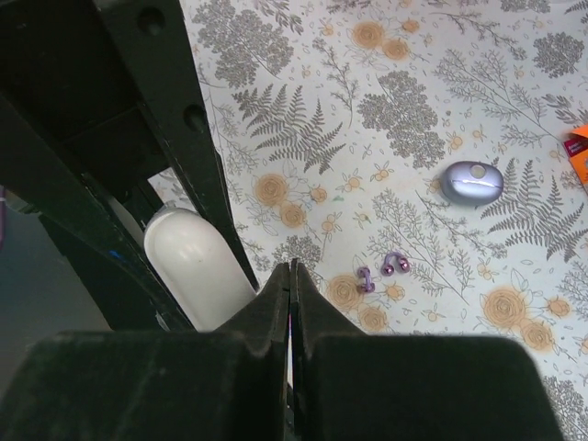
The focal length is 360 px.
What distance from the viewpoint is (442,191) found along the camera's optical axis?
1.361 feet

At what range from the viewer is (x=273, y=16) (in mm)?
478

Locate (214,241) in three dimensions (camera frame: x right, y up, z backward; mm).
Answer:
(-28, -6, -126)

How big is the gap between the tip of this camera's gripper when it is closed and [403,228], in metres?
0.29

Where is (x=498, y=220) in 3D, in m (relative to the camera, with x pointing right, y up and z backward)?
(0.230, 0.004, -0.404)

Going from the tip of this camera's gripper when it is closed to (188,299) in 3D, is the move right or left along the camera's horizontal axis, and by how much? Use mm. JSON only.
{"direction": "left", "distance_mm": 37}

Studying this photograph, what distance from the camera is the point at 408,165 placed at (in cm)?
42.4

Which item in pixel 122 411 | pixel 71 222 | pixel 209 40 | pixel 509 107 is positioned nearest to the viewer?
pixel 122 411

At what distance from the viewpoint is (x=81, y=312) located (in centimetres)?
42.4

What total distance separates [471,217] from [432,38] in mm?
234

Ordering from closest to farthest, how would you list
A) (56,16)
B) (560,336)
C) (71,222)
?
(56,16), (71,222), (560,336)

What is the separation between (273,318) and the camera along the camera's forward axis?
0.09 m

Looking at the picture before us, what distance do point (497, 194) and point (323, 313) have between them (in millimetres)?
366

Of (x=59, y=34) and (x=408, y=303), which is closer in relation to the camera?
(x=59, y=34)

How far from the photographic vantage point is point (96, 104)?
128 mm

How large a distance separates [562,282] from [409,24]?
0.36m

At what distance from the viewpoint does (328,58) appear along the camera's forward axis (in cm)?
45.9

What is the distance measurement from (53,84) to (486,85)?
464 mm

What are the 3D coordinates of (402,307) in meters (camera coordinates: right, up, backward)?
(0.119, -0.091, -0.395)

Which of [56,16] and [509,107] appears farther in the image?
[509,107]

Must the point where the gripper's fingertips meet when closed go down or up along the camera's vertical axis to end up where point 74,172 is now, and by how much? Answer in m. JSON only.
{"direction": "up", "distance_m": 0.036}

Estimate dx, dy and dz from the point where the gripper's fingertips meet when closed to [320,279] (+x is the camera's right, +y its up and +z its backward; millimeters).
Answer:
(31, -43, -259)

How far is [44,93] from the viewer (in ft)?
0.37

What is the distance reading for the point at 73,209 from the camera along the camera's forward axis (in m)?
0.12

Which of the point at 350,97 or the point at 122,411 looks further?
the point at 350,97

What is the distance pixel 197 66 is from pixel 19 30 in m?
0.41

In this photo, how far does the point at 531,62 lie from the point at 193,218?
1.597 feet
